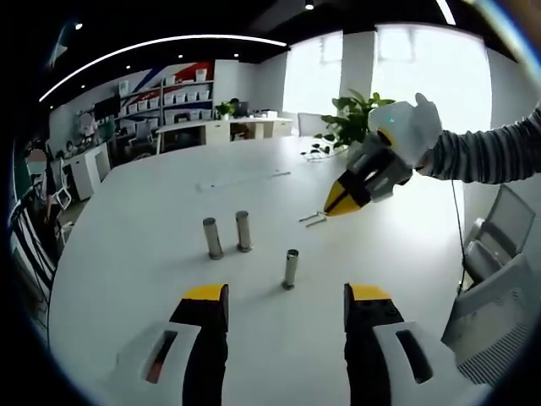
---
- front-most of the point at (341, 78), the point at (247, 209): the point at (247, 209)
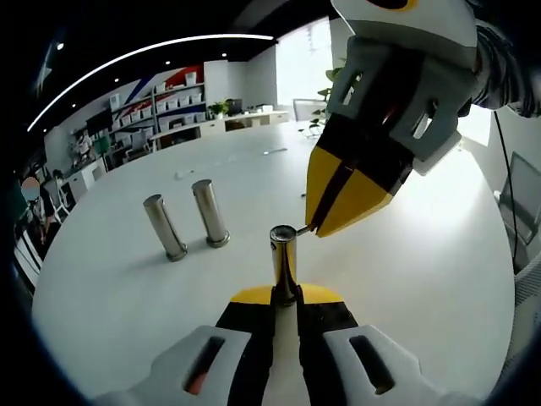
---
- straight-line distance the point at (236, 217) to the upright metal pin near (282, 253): 13.2 centimetres
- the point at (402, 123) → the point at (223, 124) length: 290.1 centimetres
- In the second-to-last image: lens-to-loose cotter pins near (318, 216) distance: 37.7 centimetres
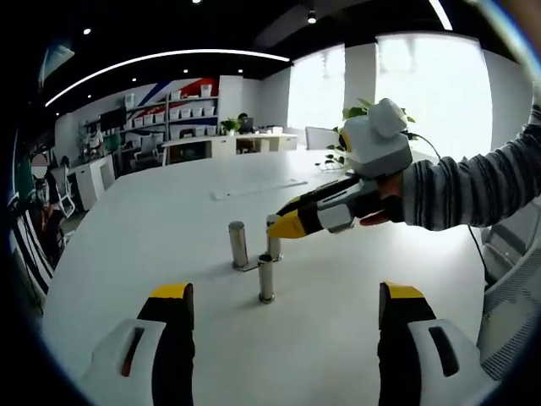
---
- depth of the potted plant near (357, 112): 68.7 centimetres
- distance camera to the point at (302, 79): 344.6 centimetres
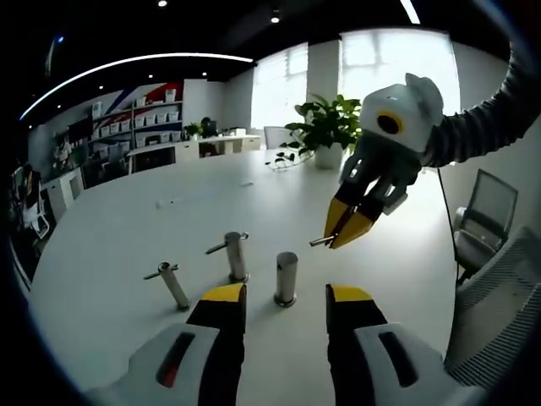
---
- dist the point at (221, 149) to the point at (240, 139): 62.3 centimetres
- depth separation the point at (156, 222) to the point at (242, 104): 399.2 centimetres
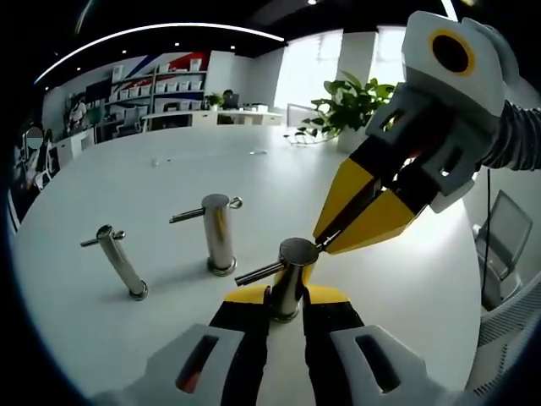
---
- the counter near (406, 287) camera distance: 14.3 centimetres
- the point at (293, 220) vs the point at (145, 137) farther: the point at (145, 137)
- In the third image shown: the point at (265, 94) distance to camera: 482.8 centimetres
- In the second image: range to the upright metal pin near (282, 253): 9.1 centimetres
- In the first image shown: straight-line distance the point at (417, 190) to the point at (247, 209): 66.6 centimetres
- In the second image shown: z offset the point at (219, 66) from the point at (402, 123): 384.7 centimetres
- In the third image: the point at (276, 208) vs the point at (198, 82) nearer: the point at (276, 208)
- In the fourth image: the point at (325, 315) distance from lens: 16.4 centimetres
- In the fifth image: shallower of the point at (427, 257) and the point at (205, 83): the point at (427, 257)
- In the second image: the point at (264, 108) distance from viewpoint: 348.6 centimetres
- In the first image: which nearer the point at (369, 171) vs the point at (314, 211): the point at (369, 171)
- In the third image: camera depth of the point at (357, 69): 207.9 centimetres
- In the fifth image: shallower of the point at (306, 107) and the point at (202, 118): the point at (306, 107)
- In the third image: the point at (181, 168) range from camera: 72.8 centimetres
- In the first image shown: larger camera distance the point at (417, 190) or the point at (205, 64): the point at (205, 64)
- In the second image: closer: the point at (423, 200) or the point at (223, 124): the point at (423, 200)
